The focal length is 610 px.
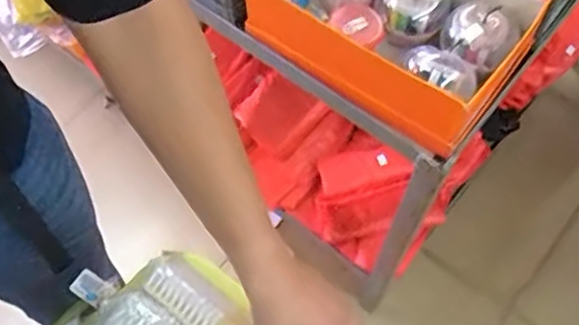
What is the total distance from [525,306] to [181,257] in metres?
1.096

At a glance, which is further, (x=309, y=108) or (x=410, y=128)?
(x=309, y=108)

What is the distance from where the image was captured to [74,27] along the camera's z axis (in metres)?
0.443

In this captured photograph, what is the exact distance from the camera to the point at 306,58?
30.45 inches

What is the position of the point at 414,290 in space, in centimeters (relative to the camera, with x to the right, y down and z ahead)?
(31.1, 32.1, 148.5)

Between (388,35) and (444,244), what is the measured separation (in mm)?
890

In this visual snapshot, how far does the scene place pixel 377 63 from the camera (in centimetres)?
68.9

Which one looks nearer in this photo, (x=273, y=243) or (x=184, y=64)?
(x=184, y=64)

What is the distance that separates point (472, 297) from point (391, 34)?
0.806 meters

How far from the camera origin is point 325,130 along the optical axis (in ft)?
4.394

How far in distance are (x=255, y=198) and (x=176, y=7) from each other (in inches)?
6.42

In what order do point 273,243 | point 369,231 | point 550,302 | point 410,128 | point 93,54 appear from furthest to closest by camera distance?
point 550,302 → point 369,231 → point 410,128 → point 273,243 → point 93,54

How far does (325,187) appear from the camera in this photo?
1288 millimetres

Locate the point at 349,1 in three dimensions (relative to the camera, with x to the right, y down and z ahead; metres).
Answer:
(0.080, -0.211, 0.808)

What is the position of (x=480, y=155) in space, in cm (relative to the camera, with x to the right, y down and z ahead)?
(42.9, -1.4, 135.2)

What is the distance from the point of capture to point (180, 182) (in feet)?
1.573

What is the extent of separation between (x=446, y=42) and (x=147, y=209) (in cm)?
120.9

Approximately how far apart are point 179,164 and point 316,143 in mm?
870

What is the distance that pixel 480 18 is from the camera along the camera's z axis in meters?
0.762

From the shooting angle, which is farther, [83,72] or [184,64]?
[83,72]

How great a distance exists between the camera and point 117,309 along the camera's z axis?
2.017 ft

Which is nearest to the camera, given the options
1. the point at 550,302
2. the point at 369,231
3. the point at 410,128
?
the point at 410,128

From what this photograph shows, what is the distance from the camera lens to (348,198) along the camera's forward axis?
125.6 cm
